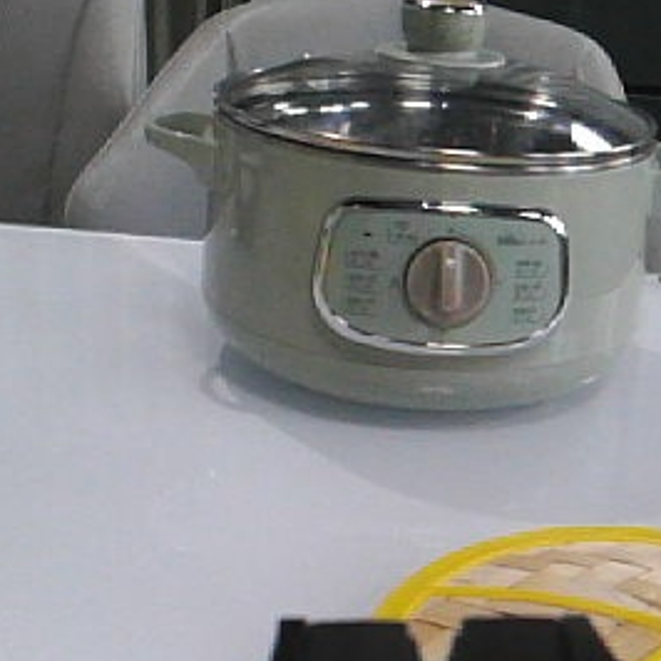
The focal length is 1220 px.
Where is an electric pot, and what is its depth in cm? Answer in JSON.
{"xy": [426, 239], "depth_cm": 56.3}
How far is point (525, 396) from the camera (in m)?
0.61
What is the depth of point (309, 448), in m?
0.59
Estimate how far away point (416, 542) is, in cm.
51.6
